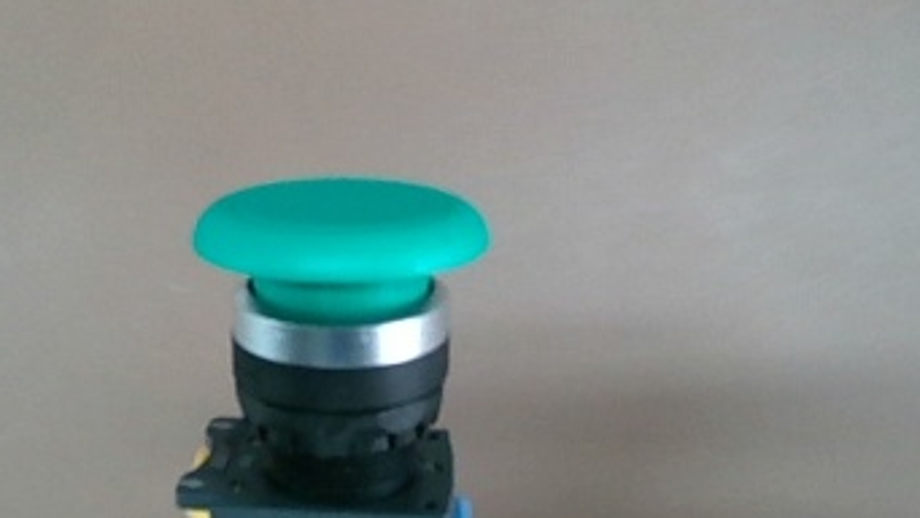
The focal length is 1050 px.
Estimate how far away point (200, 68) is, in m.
0.469
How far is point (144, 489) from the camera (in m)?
0.472
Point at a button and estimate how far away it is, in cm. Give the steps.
Location: (341, 230)
Endpoints: (198, 252), (484, 252)
Size in the image = 484 - 198 = 286 px
Physical size: about 3.7 cm
Distance = focal length * physical size / size in the image = 1050 * 3.7 / 286 = 13.6 cm
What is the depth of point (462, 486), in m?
0.434
